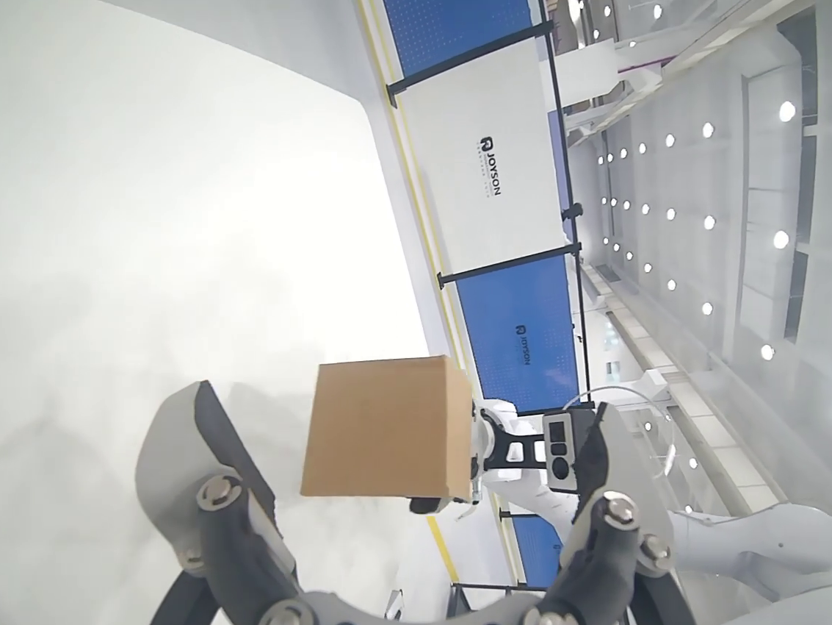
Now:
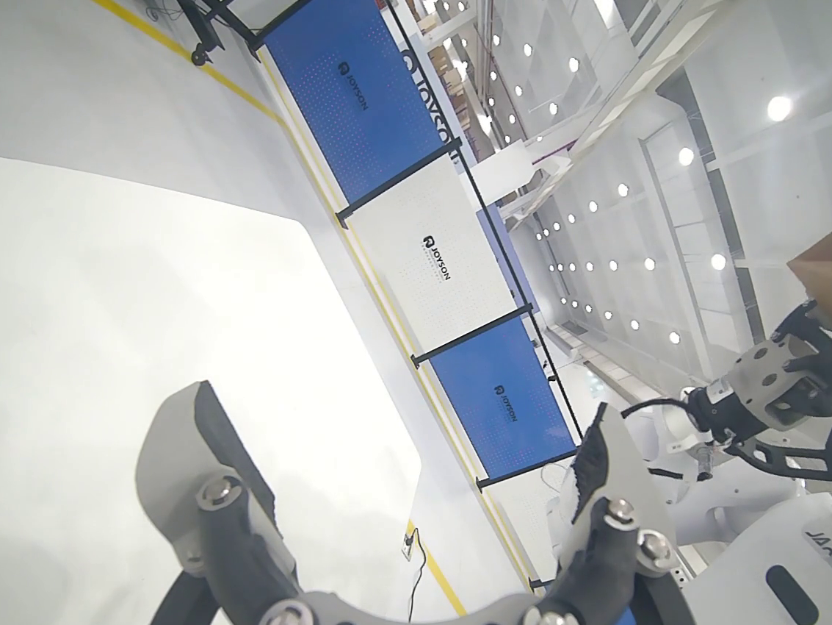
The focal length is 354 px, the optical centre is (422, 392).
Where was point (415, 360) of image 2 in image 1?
[441, 279]
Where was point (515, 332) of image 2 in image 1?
[553, 271]
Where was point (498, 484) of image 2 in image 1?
hidden
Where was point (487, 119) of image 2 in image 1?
[578, 4]
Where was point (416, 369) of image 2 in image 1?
[439, 289]
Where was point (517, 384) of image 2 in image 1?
[539, 328]
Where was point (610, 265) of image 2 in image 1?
[667, 213]
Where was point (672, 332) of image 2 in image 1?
[706, 302]
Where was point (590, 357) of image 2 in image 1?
[615, 308]
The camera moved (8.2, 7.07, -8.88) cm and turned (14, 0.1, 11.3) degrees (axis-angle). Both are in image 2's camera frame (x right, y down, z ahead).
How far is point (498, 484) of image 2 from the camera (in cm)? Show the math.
Match in image 1: hidden, so can't triangulate
Depth by eye ≈ 361.3 cm
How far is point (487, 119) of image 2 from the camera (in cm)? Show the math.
Match in image 1: (578, 4)
Lens distortion: too large to triangulate
Depth by eye ≈ 577.4 cm
